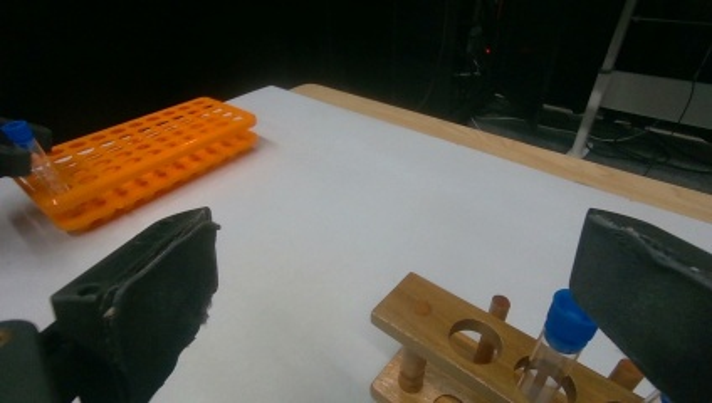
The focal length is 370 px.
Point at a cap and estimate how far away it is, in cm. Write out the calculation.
Pixel: (570, 326)
Endpoints: (551, 306), (582, 346)
Size in the image = √((582 − 551)² + (346 − 306)²) = 51 px
Actual size ≈ 1.7 cm
Depth = focal length × actual size ÷ size in the image = 370 × 1.7 ÷ 51 = 12.3 cm
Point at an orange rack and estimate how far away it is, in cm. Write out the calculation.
Pixel: (130, 162)
Endpoints: (37, 204), (239, 109)
Size in the image = √((239 − 37)² + (204 − 109)²) = 223 px
Actual size ≈ 24.0 cm
Depth = focal length × actual size ÷ size in the image = 370 × 24.0 ÷ 223 = 39.8 cm
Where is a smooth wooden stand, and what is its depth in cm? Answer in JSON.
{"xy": [450, 366], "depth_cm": 15.3}
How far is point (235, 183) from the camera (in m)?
0.429
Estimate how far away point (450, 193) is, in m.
0.397
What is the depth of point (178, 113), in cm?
48.3
